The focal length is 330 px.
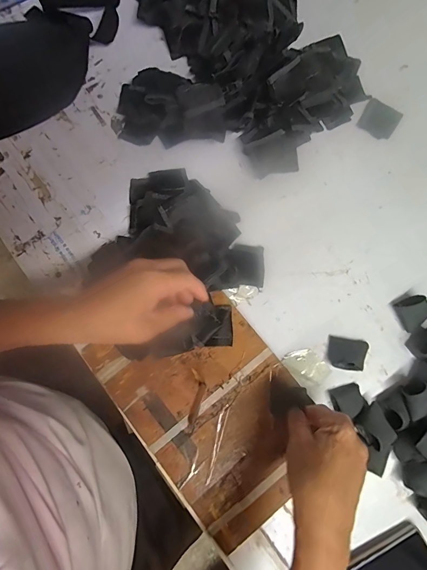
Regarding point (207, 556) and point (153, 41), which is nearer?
point (153, 41)

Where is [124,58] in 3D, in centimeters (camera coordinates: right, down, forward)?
(-13.3, -33.7, 48.4)

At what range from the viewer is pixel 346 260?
0.422 m

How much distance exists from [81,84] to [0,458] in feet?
1.481

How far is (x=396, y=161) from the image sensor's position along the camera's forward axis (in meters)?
0.453

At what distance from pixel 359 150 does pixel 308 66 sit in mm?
133

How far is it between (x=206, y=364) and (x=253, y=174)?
258 mm

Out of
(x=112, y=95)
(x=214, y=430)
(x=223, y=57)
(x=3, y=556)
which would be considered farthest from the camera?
(x=112, y=95)

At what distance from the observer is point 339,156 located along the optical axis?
1.454 ft

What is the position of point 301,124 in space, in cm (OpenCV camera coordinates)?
(11.7, -21.4, 43.2)

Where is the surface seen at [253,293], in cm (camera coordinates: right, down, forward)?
(5.1, 1.1, 41.2)

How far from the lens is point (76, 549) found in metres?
0.271

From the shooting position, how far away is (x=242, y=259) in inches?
16.16

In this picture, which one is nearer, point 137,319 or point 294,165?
point 137,319

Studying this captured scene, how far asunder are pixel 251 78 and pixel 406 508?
547mm

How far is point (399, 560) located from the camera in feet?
1.134

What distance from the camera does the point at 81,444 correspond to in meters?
0.348

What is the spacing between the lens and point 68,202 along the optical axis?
0.437m

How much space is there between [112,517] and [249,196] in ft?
1.329

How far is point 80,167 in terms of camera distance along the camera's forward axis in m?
0.443

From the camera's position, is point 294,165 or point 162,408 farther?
point 294,165

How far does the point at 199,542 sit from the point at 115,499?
2.906ft

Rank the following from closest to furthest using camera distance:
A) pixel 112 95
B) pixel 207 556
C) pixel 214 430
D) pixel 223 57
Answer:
pixel 214 430 < pixel 223 57 < pixel 112 95 < pixel 207 556
